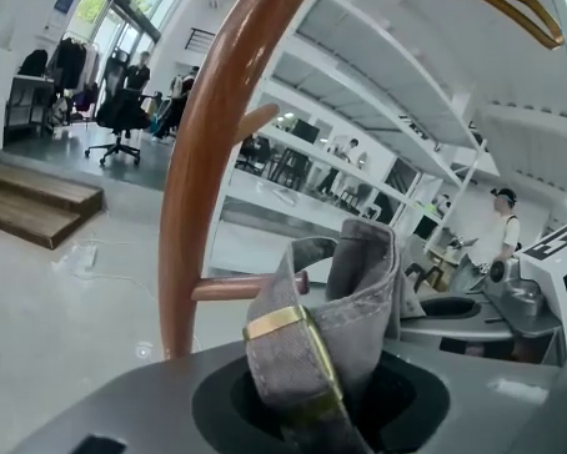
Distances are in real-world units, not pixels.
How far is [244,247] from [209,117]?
1406 mm

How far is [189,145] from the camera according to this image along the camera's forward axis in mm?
95

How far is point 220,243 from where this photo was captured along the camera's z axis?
1.372 metres

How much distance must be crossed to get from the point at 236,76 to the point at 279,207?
3.302 ft

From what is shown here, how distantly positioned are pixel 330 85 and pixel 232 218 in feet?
4.318

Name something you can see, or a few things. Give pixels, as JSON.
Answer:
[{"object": "pole", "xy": [201, 162]}]

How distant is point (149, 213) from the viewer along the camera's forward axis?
1.547 meters

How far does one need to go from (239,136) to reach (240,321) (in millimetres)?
1145

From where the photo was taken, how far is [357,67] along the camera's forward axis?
3.999 ft

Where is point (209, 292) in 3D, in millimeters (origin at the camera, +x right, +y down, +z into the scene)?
(-59, 50, 142)

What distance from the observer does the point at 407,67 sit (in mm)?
858

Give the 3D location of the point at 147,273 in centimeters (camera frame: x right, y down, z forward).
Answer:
(-87.9, 28.7, 110.3)

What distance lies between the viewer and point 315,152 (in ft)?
3.289

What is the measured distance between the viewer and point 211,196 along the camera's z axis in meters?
0.115

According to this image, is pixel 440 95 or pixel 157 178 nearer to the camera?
pixel 440 95

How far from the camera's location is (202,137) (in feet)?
0.309

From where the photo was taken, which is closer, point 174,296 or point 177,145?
point 177,145
